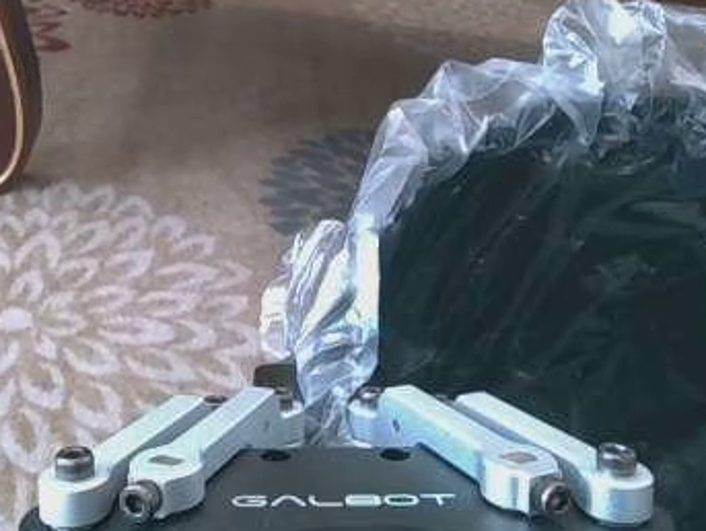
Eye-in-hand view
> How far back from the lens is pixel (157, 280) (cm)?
Approx. 78.5 cm
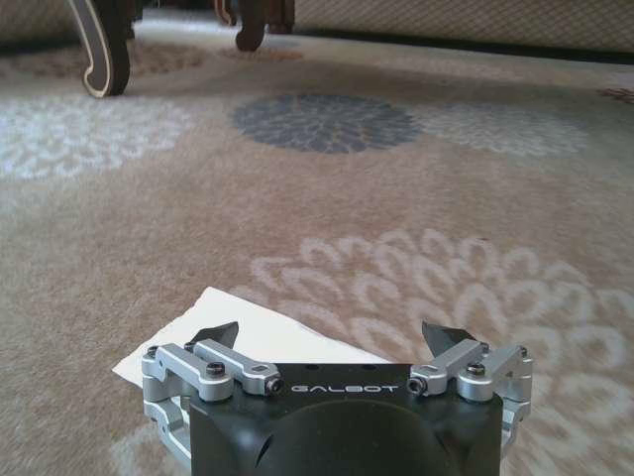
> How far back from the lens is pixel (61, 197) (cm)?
Approx. 46.7 cm
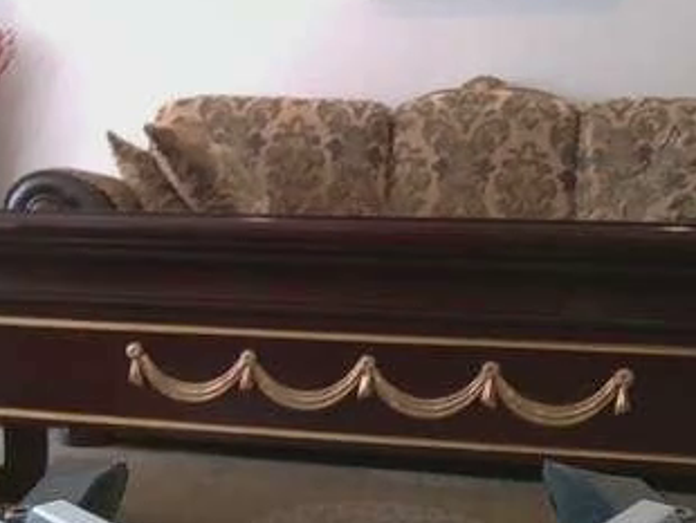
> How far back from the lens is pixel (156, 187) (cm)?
Approx. 220.4 cm
